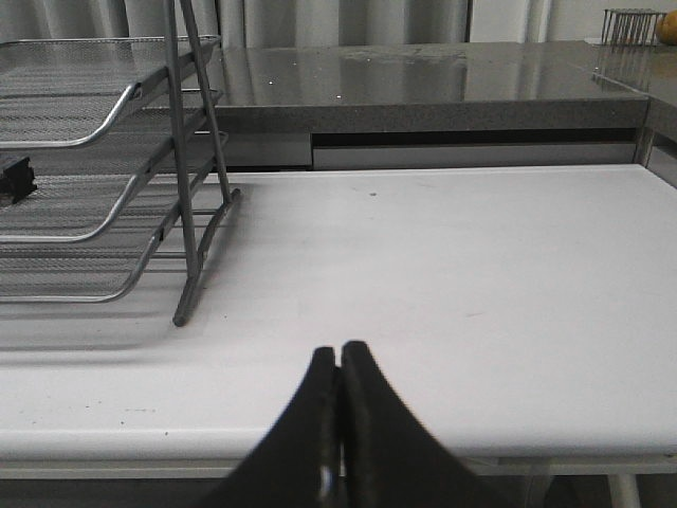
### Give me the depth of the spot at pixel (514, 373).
The depth is 374mm.

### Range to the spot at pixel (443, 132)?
Its depth is about 723mm.

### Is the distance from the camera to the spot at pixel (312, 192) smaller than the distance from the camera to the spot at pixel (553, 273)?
No

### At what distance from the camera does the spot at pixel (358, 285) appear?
Somewhere near 488mm.

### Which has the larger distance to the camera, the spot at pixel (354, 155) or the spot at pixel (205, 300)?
The spot at pixel (354, 155), it's more distant.

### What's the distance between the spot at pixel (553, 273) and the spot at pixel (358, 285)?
About 184mm apart.

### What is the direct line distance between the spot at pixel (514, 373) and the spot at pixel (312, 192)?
About 398mm, straight-line.

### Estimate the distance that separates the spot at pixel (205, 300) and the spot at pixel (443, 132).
417mm

